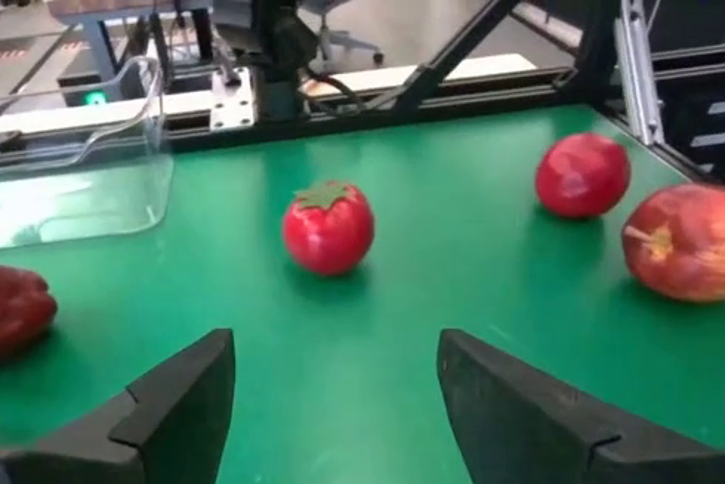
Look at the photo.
Prompt: Should a gripper that must stay clear of the red-yellow apple avoid moving left from the small red strawberry-like fruit located at (327, 227), as seen by the camera?
Response: no

Prompt: Would the claim 'the small red strawberry-like fruit located at (327, 227) sits to the left of the red-yellow apple from the camera's view' be a mistake?
Response: no

